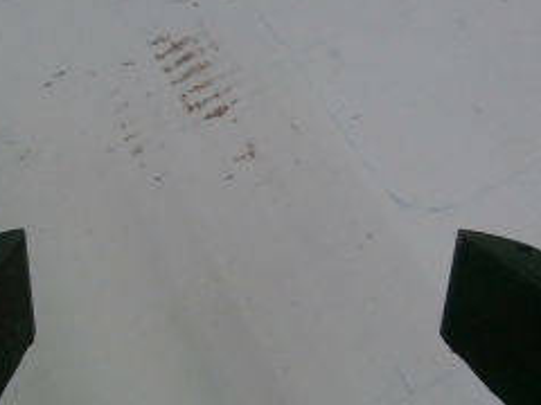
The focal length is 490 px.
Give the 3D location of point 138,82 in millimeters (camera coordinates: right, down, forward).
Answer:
(-84, -77, 305)

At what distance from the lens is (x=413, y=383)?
0.260 m

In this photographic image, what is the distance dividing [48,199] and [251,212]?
11.8cm

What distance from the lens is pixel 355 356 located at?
261 millimetres

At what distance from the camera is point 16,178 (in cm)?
27.1

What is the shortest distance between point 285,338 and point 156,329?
0.223ft

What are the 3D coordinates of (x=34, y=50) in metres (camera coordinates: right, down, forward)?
(-0.154, -0.100, 0.304)

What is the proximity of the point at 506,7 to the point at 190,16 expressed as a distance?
212 mm

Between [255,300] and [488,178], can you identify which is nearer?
[255,300]

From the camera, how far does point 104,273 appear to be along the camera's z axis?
258 millimetres

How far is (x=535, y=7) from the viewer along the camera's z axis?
36.5 cm

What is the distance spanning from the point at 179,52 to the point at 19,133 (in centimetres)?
11.4

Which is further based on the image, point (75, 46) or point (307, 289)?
point (75, 46)

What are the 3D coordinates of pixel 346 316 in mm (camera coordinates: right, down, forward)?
(39, 61, 268)

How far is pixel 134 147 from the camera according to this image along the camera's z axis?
28.8 centimetres

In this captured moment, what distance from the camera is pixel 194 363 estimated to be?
0.248 m

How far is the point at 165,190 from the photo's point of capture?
0.281 m

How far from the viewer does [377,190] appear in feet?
0.978

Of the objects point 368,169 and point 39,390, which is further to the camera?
point 368,169

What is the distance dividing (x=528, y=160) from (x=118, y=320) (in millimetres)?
256

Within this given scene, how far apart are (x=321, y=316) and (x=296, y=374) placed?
1.32 inches
